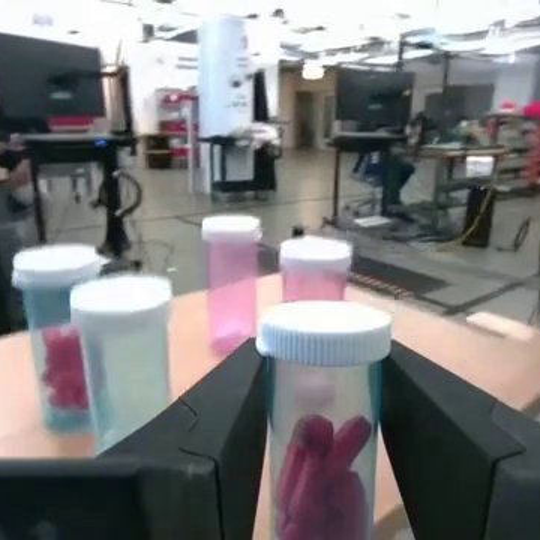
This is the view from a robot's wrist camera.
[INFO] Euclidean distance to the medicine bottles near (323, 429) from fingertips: 0.8 inches
